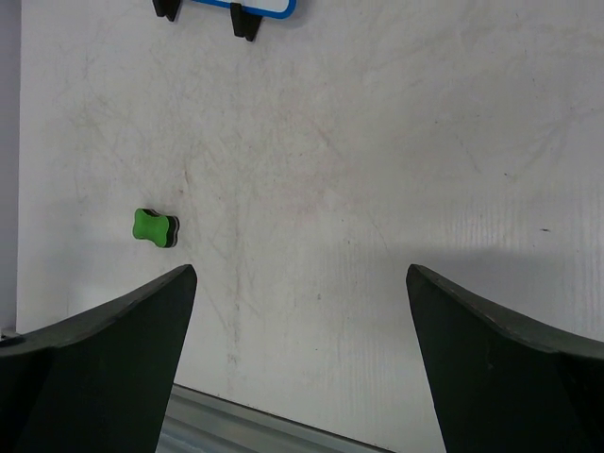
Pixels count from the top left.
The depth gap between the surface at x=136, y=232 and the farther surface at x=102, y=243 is 3.0 inches.
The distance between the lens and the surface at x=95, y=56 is 22.9 inches.
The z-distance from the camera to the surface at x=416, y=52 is 12.0 inches.
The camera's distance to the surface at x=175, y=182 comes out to 18.4 inches.
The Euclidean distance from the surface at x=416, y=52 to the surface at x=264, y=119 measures 6.4 inches.
